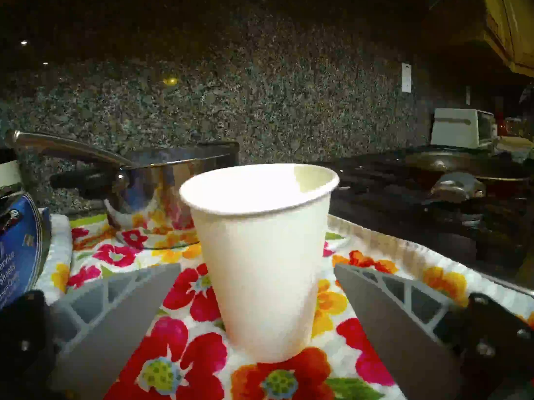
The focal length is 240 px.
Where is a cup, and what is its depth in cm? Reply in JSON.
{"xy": [262, 257], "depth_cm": 10.1}
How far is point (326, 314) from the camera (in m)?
0.169
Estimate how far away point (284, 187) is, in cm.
16.3
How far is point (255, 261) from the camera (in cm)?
10.2
